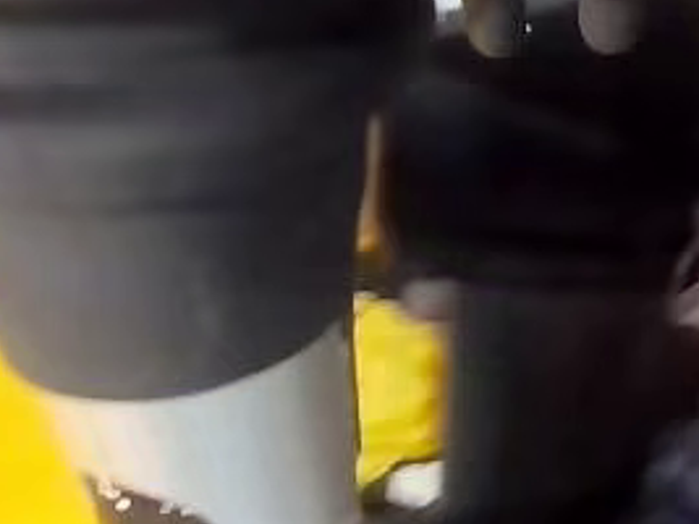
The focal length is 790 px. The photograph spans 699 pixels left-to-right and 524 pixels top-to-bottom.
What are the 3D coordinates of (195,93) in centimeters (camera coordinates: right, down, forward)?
(-0.9, -1.0, 4.9)

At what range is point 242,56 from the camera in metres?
0.049

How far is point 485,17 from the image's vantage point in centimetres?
15.8

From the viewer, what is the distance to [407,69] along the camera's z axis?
2.25 inches

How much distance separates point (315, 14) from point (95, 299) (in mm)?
25

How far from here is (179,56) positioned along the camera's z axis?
0.048 metres

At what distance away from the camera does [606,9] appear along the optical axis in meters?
0.163

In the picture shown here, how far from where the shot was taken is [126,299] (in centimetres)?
5.8

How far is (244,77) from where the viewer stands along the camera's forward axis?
5.0 cm

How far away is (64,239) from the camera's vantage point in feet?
0.181

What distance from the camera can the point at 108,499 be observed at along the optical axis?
0.230ft

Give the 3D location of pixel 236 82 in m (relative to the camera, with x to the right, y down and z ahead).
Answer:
(-0.007, -0.011, 0.050)

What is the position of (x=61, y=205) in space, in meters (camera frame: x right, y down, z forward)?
(-0.018, -0.004, 0.053)
